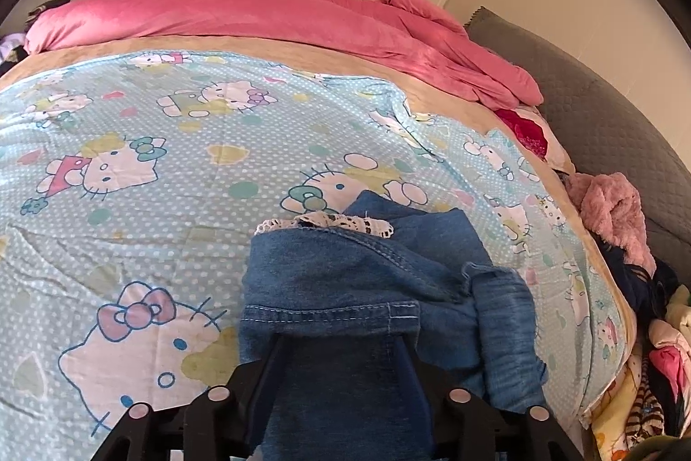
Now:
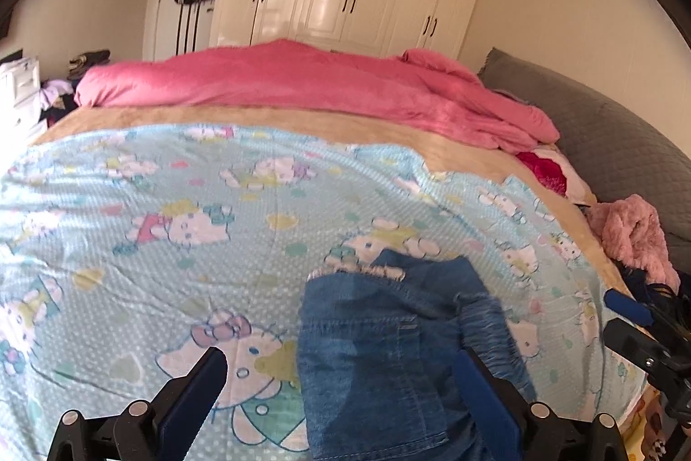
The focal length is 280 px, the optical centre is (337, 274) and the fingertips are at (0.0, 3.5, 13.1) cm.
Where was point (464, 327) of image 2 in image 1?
[482, 317]
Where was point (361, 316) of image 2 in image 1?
[337, 300]
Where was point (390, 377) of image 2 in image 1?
[381, 387]
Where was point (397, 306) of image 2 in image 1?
[389, 285]
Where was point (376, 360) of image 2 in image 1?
[359, 361]
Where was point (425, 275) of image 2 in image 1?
[417, 230]
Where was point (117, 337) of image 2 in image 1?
[18, 331]
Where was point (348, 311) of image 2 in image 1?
[318, 291]
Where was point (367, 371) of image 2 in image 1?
[349, 379]
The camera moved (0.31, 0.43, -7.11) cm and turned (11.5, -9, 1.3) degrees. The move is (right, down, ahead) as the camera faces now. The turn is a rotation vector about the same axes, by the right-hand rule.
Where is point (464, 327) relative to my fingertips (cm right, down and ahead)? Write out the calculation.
Match in image 1: (482, 317)
Lens distortion: significant, but it mostly cancels in the depth
Corrected for the turn = (482, 317) rotated by (-11.5, 9, -1.3) degrees = (556, 381)
Disparity in x = 556 - 464 = 92 px
Pixels from centre = 556 - 337 = 219 px
Depth = (focal length × move right - pixels from centre × move ahead) / disparity = (280 × 0.31 - 219 × (-7.11)) / 92 = (86.8 - (-1557.09)) / 92 = 1643.89 / 92 = 17.9 cm
Right of the camera ≈ 8.8 cm
Down from the camera ≈ 3.7 cm
From the fingertips = (right, down, depth) - fingertips = (8.8, 3.7, 17.9) - (0.0, 3.5, 13.1) = (8.8, 0.2, 4.8) cm
Between the fingers? no
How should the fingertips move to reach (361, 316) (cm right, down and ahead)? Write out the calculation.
Match in image 1: (337, 300)
Lens distortion: small
Corrected for the turn = (337, 300) rotated by (-11.5, 9, -1.3) degrees = (384, 359)
Disparity in y = 359 - 316 = 43 px
Pixels from centre = 359 - 274 = 85 px
Depth = (focal length × move down - pixels from centre × move ahead) / disparity = (280 × 0.43 - 85 × (-7.11)) / 43 = (120.4 - (-604.35)) / 43 = 724.75 / 43 = 16.9 cm
Right of the camera = (x - centre x) × depth / focal length = (361 - 337) × 16.9 / 280 = 1.4 cm
Down from the camera = (y - centre y) × depth / focal length = (316 - 274) × 16.9 / 280 = 2.5 cm
From the fingertips = (right, down, depth) - fingertips = (1.4, 2.5, 16.9) - (0.0, 3.5, 13.1) = (1.4, -1.0, 3.8) cm
Between the fingers? no
